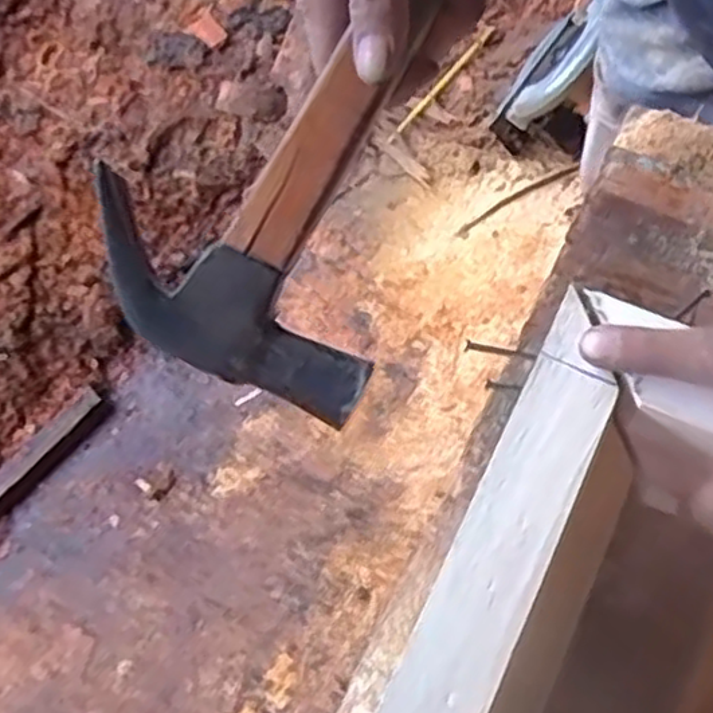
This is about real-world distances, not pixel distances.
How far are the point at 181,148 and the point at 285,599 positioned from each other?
0.687 metres

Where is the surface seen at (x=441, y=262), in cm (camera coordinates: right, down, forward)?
(14.1, -15.4, 134.2)

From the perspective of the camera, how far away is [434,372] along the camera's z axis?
4.160ft

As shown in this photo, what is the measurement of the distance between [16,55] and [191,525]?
76.5cm

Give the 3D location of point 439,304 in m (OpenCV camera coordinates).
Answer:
(0.137, -0.087, 1.324)

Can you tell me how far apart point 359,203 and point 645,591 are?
1.131 m

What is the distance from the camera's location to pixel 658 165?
1.329ft

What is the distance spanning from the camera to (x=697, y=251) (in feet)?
1.258

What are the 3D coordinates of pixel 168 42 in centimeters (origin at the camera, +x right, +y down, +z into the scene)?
(-28.7, -50.5, 137.3)

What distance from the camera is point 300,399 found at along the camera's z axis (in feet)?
1.061

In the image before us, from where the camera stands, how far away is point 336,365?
1.062 ft

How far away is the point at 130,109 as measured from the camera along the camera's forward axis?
1358mm

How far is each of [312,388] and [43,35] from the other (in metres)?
1.273

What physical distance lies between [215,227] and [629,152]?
101.2 cm

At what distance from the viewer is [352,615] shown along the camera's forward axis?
119.5cm

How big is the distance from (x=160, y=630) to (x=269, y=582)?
0.151 m

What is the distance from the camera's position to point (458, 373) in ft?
4.132

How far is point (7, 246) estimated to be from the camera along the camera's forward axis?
4.394 feet
